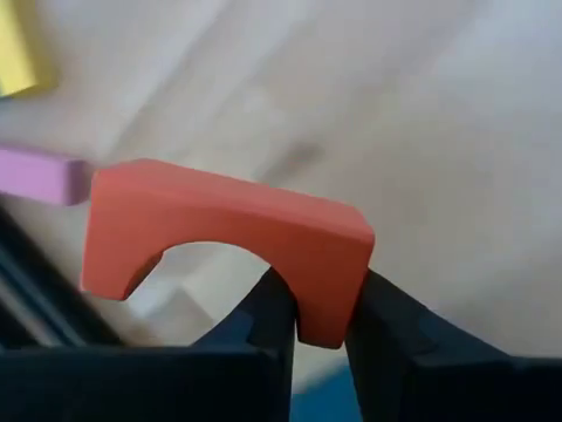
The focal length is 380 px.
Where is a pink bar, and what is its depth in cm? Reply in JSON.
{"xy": [41, 176], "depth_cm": 19.7}
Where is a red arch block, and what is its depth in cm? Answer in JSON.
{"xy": [166, 205], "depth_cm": 7.6}
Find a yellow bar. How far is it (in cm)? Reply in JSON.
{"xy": [5, 31], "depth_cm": 18.1}
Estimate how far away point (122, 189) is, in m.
0.076
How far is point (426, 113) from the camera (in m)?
0.159
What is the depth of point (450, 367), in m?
0.048
